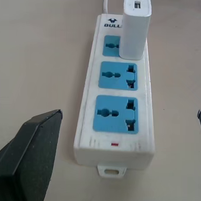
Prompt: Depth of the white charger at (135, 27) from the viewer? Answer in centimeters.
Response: about 16.8 centimeters

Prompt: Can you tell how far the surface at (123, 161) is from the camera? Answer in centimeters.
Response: about 15.3 centimeters

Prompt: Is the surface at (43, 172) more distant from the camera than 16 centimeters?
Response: no

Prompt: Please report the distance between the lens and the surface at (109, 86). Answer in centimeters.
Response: about 17.2 centimeters

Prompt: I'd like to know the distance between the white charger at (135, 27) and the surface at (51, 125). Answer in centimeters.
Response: about 11.7 centimeters

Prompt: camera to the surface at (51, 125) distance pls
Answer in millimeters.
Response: about 89 millimeters

